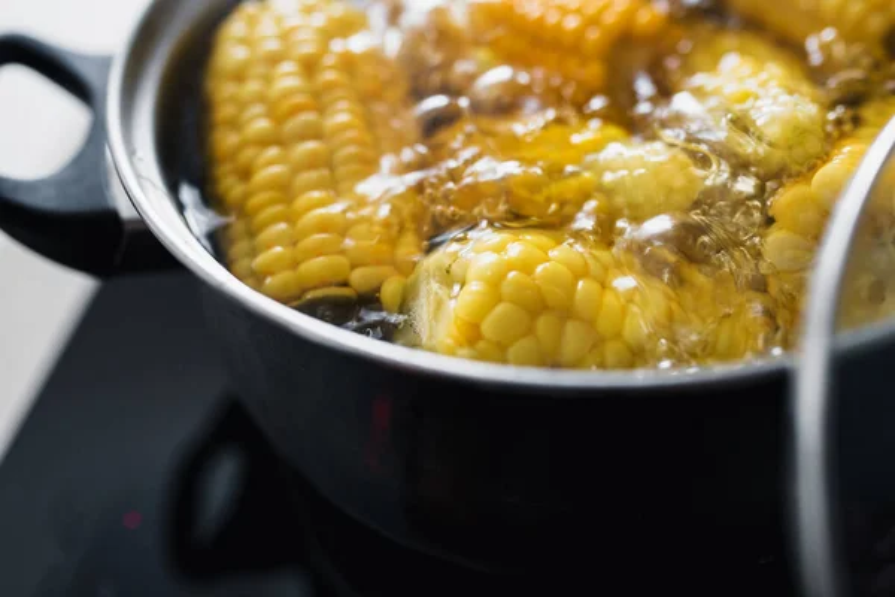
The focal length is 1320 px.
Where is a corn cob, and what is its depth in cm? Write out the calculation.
Pixel: (575, 308)
Endpoints: (407, 290), (774, 326)
Size in pixels = √((774 - 407)² + (326 - 290)²) = 369 px
Actual size ≈ 9.5 cm
Distance from the camera = focal length × actual size / size in pixels = 1320 × 9.5 / 369 = 34.0 cm
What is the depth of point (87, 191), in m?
0.379
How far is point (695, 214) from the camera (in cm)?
36.8
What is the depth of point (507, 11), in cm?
42.5
